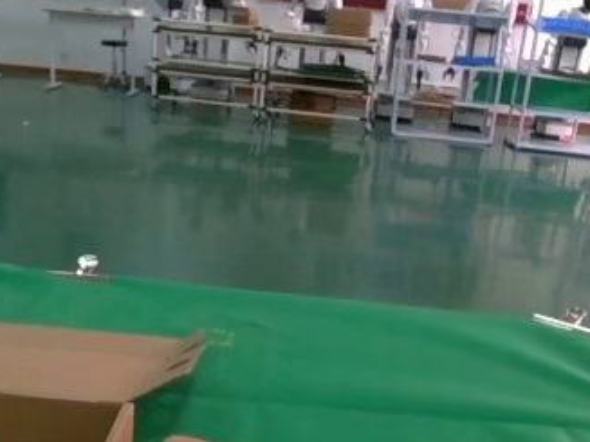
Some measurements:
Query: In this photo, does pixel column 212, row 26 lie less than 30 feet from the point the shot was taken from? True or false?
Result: true
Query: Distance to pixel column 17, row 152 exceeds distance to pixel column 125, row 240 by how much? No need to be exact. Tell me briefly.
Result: That's about 4 feet.
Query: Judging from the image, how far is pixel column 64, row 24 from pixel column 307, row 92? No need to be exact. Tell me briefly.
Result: 7 feet or so.
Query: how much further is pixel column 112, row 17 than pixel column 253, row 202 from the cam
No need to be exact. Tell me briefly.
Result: Something like 7 feet.
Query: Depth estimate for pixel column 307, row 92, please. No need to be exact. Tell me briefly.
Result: I'd estimate 19 feet.
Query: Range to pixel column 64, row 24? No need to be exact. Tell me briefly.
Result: It's 20 feet away.
